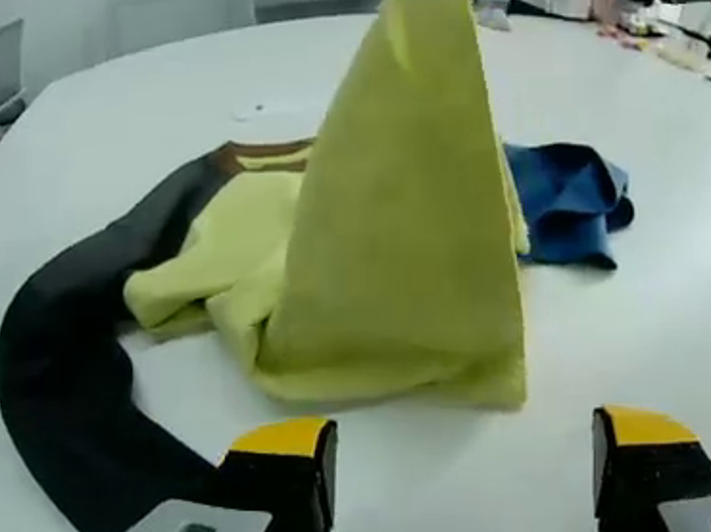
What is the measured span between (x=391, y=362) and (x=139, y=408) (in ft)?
0.465

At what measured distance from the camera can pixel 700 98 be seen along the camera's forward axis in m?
0.591

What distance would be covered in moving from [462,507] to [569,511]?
50 mm

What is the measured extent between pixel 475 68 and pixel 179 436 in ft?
0.683

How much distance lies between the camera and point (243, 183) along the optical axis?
12.88 inches

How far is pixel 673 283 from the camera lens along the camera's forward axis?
23.3 cm

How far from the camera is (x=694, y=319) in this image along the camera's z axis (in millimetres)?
206

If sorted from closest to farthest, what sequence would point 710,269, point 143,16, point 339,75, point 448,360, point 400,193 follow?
point 400,193 < point 448,360 < point 710,269 < point 339,75 < point 143,16

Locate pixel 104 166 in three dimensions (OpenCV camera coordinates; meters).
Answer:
(-0.286, -0.100, 0.382)

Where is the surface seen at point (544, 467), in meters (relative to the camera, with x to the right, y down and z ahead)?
(0.083, 0.098, 0.160)

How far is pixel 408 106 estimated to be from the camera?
0.411 feet

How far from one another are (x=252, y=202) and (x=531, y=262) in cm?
21.2

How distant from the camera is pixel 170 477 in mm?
158

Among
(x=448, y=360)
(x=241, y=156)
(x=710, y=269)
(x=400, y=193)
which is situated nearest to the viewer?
(x=400, y=193)

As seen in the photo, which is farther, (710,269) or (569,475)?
(710,269)

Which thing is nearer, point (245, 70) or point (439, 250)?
point (439, 250)

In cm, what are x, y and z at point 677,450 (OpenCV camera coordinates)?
(6.9, 4.5, 6.4)

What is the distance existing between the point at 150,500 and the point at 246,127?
375 millimetres

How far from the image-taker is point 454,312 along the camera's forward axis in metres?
0.163

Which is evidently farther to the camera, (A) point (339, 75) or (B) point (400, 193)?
(A) point (339, 75)

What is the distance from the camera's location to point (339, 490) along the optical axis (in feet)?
0.537

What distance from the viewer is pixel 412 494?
0.525 feet

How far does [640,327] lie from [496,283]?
14.2cm
